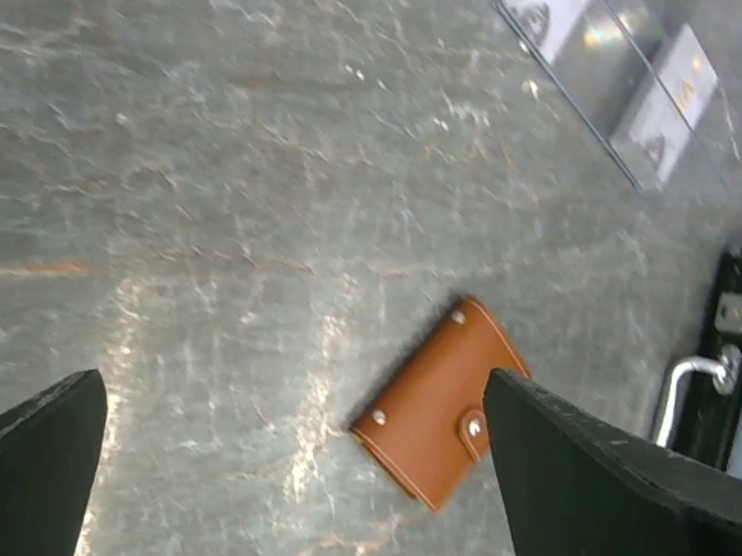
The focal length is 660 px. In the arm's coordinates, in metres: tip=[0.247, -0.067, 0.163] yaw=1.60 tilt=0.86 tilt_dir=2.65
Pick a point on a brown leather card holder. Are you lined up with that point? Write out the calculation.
Brown leather card holder: pixel (419, 429)
Spot straight below the gripper: (114, 292)
Gap right in the image ≈ 0.161 m
Gap up in the image ≈ -0.089 m
Image right, in the arm's axes = (cos(yaw), sin(yaw)) = (cos(1.60), sin(1.60)) = (-0.029, 1.000)
Image up, in the arm's axes = (-sin(yaw), cos(yaw)) = (-1.000, -0.029)
Move = gap right × image right + gap up × image up = 0.161 × (-0.029, 1.000) + (-0.089) × (-1.000, -0.029) = (0.084, 0.164) m
Goal = tip + move = (0.247, -0.067) + (0.084, 0.164) = (0.331, 0.097) m
Length of the move = √(0.084² + 0.164²) = 0.184 m
Lined up (within 0.02 m)? 0.184 ≥ 0.02, so no
